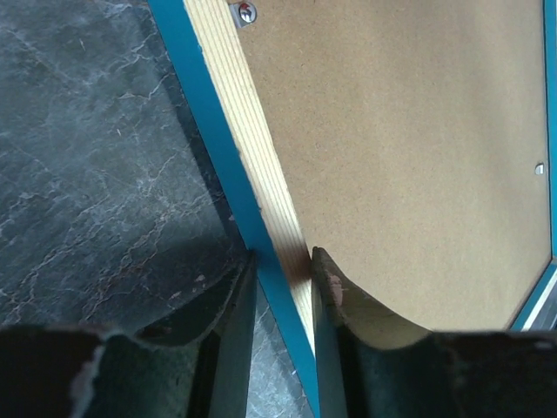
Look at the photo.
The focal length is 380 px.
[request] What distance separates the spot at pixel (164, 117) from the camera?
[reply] It's about 12.5 cm away.
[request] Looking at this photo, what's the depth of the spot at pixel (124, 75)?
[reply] Approximately 11.6 cm.
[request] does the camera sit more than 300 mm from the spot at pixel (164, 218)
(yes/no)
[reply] No
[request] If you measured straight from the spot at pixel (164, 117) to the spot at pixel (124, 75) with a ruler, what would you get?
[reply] The distance is about 1.7 cm.
